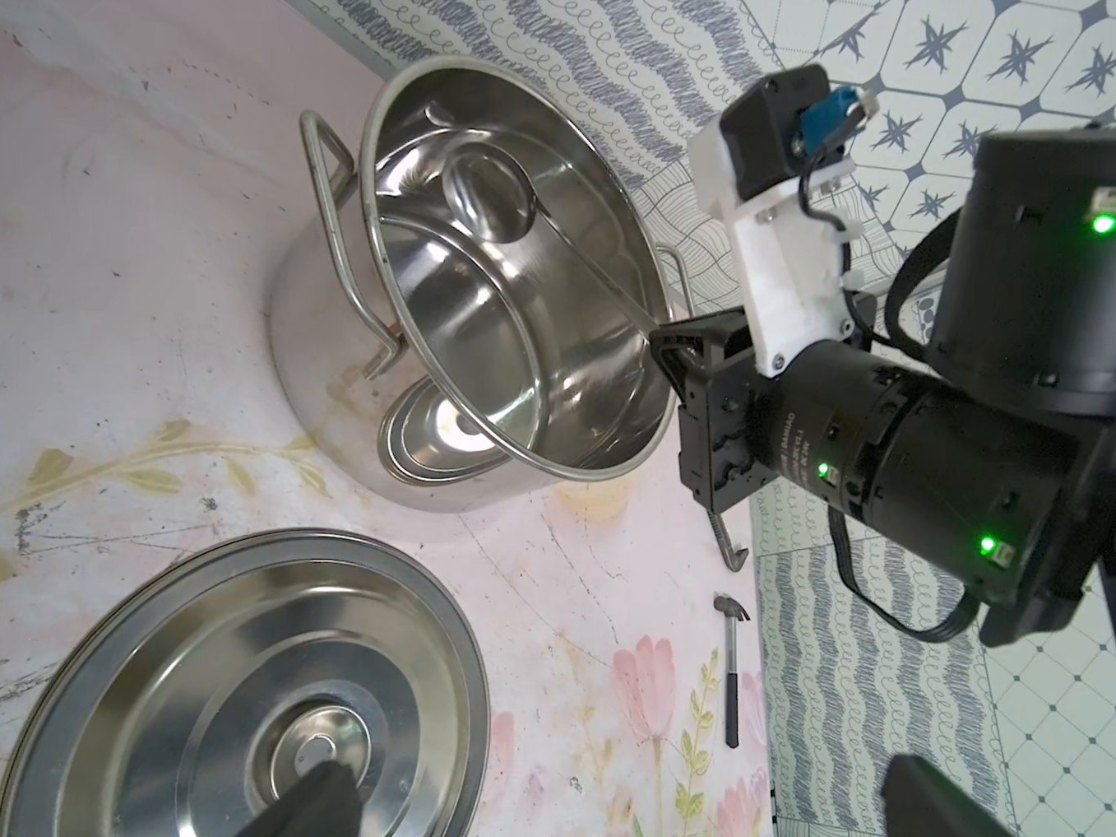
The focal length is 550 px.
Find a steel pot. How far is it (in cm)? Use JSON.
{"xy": [446, 397], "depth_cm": 28.2}
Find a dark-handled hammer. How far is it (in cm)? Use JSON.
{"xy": [725, 603], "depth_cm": 72.7}
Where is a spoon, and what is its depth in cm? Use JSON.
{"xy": [490, 192], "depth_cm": 46.6}
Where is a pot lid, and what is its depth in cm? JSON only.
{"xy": [293, 651], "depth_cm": 34.5}
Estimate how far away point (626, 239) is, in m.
0.470
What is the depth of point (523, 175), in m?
0.450
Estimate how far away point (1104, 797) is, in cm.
57.5
